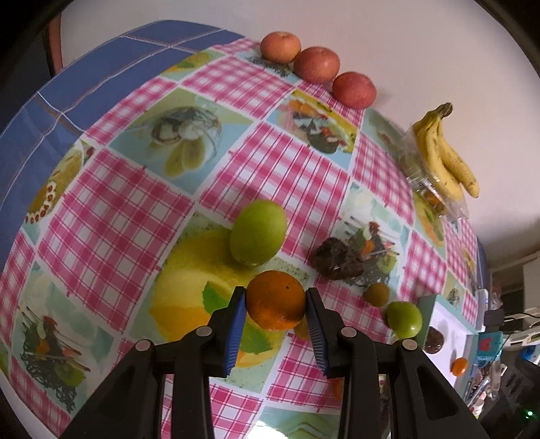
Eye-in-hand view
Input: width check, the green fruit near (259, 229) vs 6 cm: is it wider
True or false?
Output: False.
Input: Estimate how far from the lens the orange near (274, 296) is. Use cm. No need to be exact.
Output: Roughly 11 cm from the viewpoint.
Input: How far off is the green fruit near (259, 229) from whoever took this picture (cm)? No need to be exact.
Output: Roughly 14 cm from the viewpoint.
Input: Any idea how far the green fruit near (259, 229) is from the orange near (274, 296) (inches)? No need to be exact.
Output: 2 in or so.
